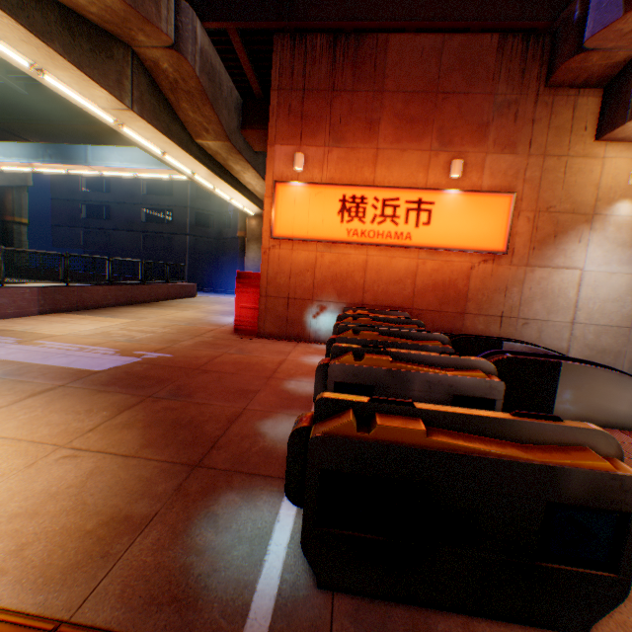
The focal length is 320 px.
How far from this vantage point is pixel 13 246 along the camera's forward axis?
25938 millimetres

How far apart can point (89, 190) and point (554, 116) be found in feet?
146

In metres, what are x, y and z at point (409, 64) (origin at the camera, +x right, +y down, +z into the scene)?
(2.58, -6.96, 8.75)

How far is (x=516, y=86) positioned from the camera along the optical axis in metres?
8.52

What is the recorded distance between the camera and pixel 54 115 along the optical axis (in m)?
13.7

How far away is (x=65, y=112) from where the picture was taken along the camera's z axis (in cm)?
1361

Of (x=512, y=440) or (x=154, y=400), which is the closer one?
(x=512, y=440)

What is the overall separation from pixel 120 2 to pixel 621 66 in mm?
11411

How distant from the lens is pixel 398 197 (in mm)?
8992

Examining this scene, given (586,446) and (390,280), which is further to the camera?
(390,280)

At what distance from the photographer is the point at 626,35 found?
661 cm

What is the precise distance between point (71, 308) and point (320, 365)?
40.5ft

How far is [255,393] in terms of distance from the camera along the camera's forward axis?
5355 mm

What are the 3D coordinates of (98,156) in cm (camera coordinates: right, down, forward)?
(-1328, -972, 1927)

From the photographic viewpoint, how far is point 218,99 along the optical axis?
10.7m

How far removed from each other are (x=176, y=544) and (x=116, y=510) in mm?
686

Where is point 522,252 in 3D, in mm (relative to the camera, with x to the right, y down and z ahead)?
(5877, -1809, 8977)

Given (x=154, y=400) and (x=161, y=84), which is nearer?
(x=154, y=400)

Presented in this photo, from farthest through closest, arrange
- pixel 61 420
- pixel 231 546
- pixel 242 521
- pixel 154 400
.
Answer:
pixel 154 400 → pixel 61 420 → pixel 242 521 → pixel 231 546

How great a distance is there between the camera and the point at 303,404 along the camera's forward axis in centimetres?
506

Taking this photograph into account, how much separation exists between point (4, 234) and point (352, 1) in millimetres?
31502

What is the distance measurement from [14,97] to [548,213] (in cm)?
2134

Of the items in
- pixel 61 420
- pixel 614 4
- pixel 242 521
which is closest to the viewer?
pixel 242 521
